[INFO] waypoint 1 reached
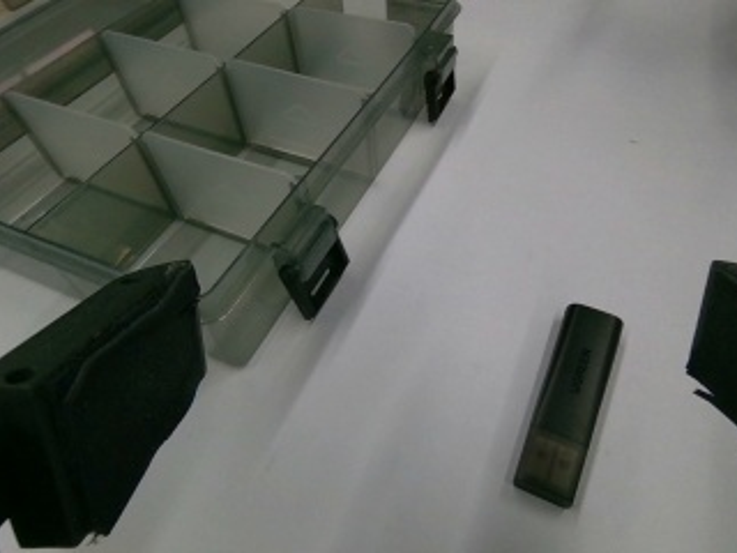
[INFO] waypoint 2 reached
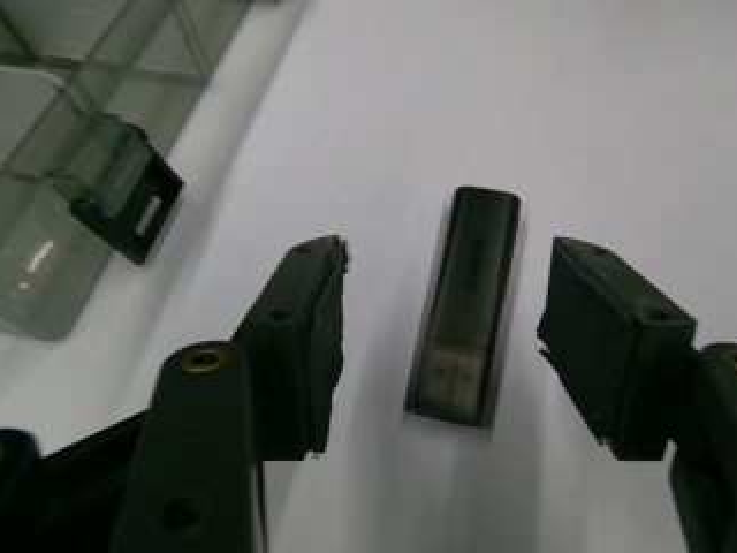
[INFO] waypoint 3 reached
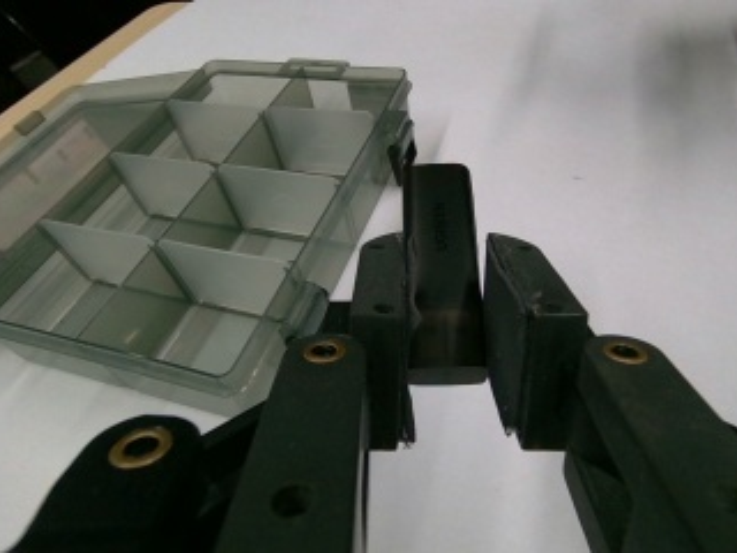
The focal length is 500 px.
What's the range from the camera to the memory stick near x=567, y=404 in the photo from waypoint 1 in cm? 14.0 cm
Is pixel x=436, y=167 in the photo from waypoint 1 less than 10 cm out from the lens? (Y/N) N
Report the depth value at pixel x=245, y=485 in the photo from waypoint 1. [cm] 14.2 cm
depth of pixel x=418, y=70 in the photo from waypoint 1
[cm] 21.0 cm
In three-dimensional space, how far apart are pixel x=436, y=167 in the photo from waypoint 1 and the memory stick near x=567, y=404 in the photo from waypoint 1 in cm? 11.9 cm
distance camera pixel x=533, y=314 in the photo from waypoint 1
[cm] 16.8 cm
